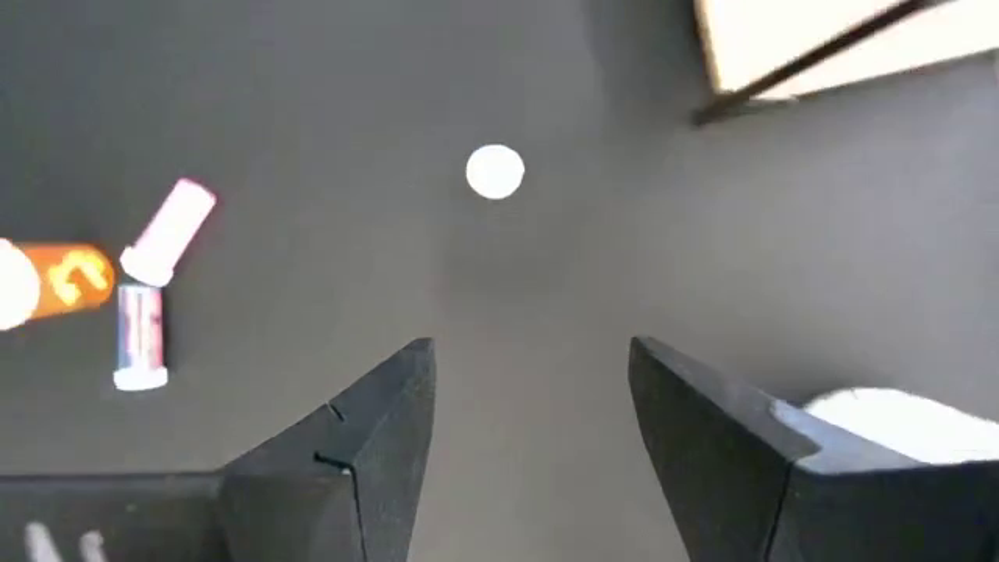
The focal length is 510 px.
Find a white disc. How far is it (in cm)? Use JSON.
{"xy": [495, 172], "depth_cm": 32.4}
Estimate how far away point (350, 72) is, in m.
0.320
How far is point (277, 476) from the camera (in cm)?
4.7
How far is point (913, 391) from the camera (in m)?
0.333
